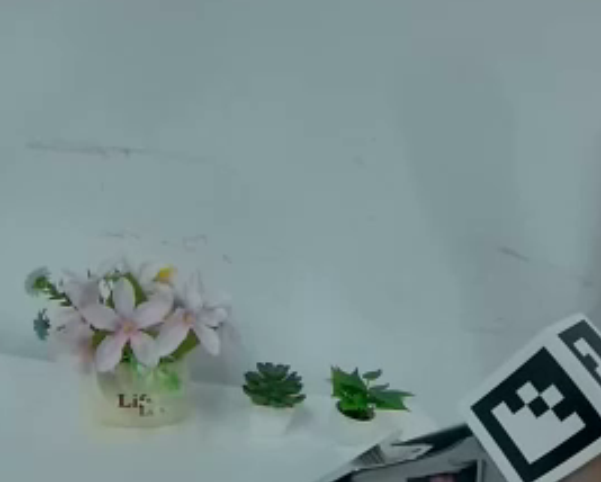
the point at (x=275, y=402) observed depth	0.346m
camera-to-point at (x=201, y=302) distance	0.297m
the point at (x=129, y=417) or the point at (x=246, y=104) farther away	The point at (x=246, y=104)
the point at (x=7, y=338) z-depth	0.440m
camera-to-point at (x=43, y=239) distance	0.453m
